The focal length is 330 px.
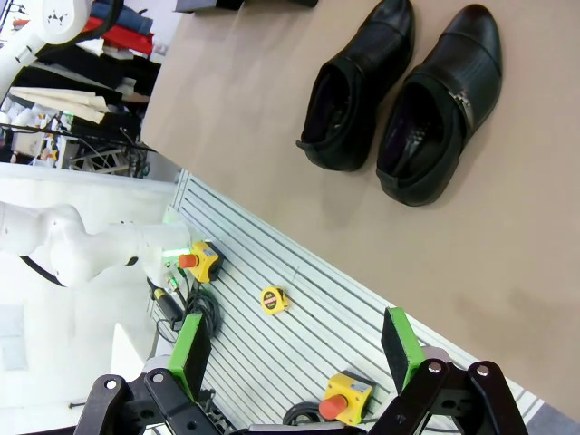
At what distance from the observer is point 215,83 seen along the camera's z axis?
655mm

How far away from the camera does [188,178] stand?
94.5 cm

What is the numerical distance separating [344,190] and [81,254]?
1.890 feet

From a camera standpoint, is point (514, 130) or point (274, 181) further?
point (274, 181)

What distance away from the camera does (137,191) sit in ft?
6.203

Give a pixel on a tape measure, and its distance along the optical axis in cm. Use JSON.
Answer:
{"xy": [269, 298], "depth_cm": 68.9}

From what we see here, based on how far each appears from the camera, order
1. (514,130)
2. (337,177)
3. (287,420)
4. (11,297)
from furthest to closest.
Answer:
1. (11,297)
2. (287,420)
3. (337,177)
4. (514,130)

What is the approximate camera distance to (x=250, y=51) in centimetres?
58.8

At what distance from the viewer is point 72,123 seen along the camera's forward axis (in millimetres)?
2114

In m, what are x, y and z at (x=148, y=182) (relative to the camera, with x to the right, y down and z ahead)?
(-0.926, -0.261, 2.009)

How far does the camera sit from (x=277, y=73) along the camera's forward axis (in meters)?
0.540

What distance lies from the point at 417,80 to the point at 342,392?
1.637 ft

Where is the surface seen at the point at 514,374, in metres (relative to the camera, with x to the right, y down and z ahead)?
(0.260, 0.176, 0.288)

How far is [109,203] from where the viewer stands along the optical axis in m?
1.764

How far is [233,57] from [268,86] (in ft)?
0.487

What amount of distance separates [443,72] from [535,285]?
248 millimetres

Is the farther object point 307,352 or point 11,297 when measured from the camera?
point 11,297

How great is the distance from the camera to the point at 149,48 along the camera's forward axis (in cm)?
148.0
